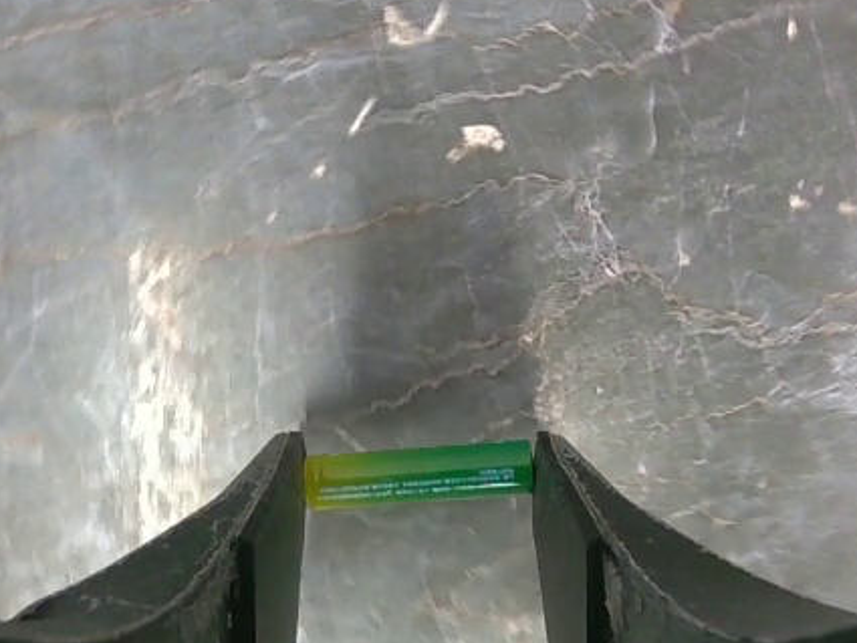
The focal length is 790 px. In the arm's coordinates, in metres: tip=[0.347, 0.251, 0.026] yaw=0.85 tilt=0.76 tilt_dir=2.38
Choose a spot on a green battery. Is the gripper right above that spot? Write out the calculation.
Green battery: at (460, 468)
Where the gripper would land: (419, 447)
Gap right in the image ≈ 0.009 m
Gap up in the image ≈ -0.004 m
Image right, in the arm's axes = (cos(yaw), sin(yaw)) = (cos(0.85), sin(0.85)) = (0.660, 0.751)
Image up, in the arm's axes = (-sin(yaw), cos(yaw)) = (-0.751, 0.660)
Move = gap right × image right + gap up × image up = 0.009 × (0.660, 0.751) + (-0.004) × (-0.751, 0.660) = (0.009, 0.004) m
New position = tip + move = (0.347, 0.251) + (0.009, 0.004) = (0.356, 0.255) m
Distance to move = √(0.009² + 0.004²) = 0.010 m
Lined up (within 0.02 m)? 0.010 < 0.02, so yes
